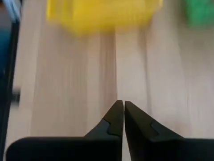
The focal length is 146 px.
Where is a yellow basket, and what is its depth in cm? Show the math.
Location: (101, 13)
Edges: (46, 18), (151, 18)
Apparent size = 151 - 46 = 105 px
Real size ≈ 14.5 cm
Depth = focal length × real size / apparent size = 146 × 14.5 / 105 = 20.2 cm
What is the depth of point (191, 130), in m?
0.18
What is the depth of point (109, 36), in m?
0.23
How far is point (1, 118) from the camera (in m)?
0.24
